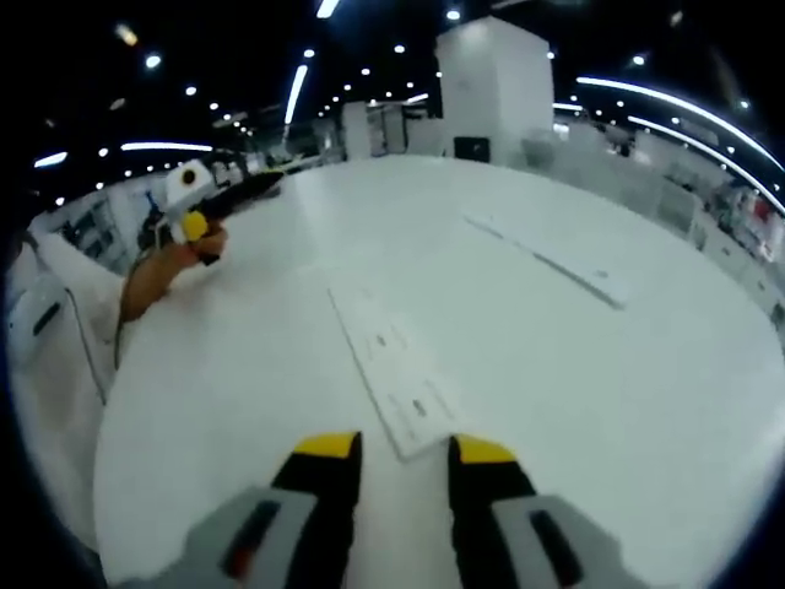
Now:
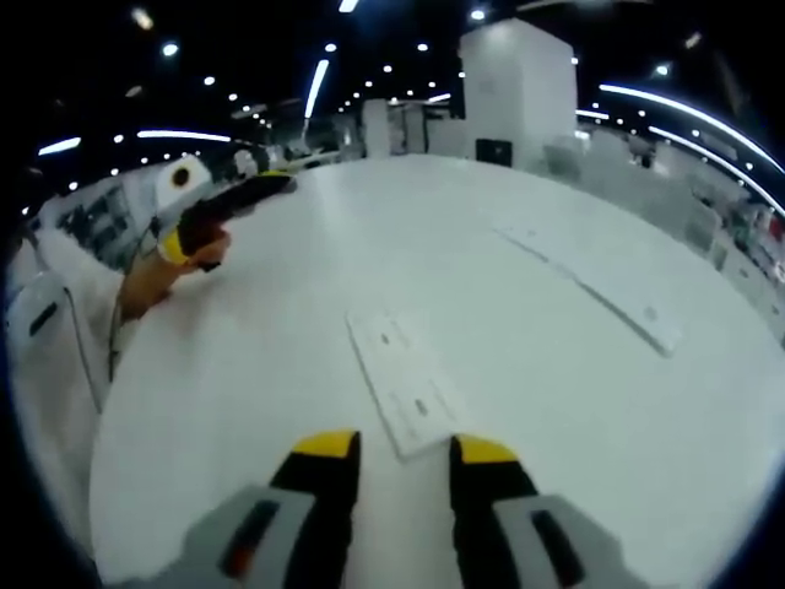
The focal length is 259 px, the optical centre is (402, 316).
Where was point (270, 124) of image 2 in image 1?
[251, 131]
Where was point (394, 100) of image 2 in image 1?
[373, 102]
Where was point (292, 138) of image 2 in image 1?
[273, 144]
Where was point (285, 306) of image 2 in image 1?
[275, 289]
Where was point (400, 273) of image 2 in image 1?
[369, 257]
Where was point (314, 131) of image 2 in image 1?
[294, 137]
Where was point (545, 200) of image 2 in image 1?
[510, 190]
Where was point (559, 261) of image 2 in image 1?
[511, 240]
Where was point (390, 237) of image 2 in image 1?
[363, 230]
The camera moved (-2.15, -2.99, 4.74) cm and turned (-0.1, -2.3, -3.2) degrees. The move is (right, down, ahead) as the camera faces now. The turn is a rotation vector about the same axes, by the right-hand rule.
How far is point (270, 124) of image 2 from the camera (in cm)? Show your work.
Same point in image 1: (251, 131)
Lens distortion: too large to triangulate
Depth ≈ 358.2 cm
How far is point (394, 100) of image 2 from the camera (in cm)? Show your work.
Same point in image 1: (373, 102)
Lens distortion: too large to triangulate
Depth ≈ 351.3 cm
